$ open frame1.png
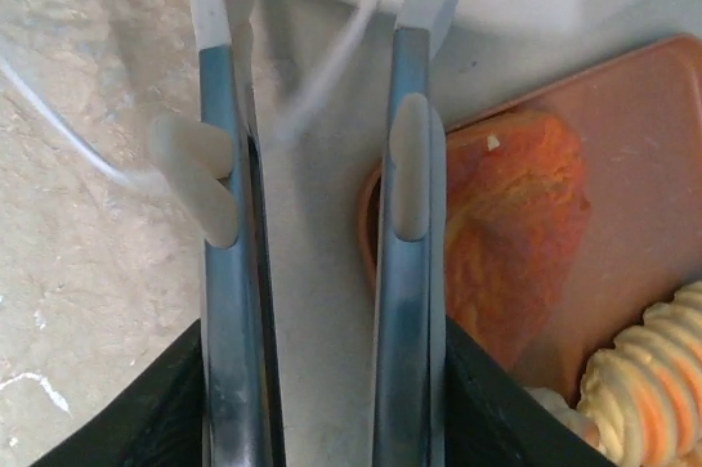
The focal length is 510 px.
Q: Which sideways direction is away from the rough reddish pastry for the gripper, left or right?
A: Left
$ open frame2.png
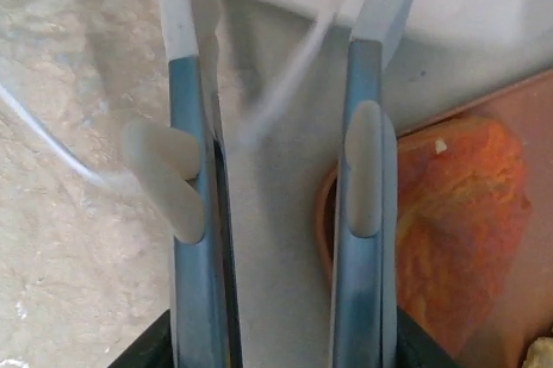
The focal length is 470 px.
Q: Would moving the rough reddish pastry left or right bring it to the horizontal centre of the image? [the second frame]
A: Left
